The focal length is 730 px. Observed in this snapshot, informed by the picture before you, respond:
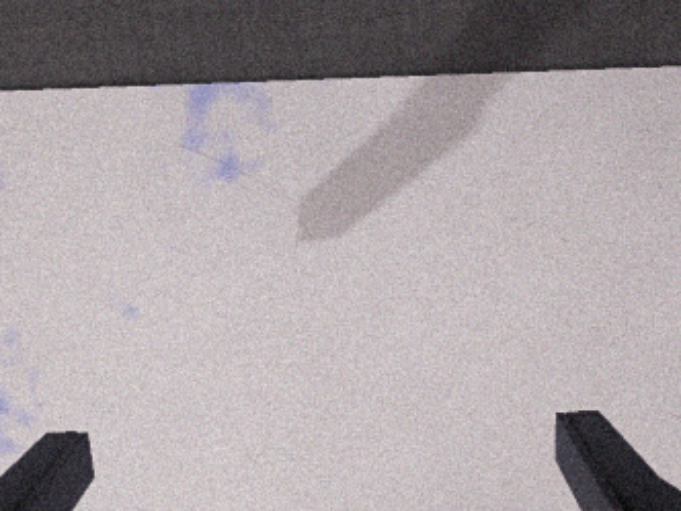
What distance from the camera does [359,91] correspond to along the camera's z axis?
0.18m

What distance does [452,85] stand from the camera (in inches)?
7.00

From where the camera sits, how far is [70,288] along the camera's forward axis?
0.614ft

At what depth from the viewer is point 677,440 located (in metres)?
0.20

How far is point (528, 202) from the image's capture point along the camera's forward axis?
184mm

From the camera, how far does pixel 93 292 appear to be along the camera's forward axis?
0.615ft
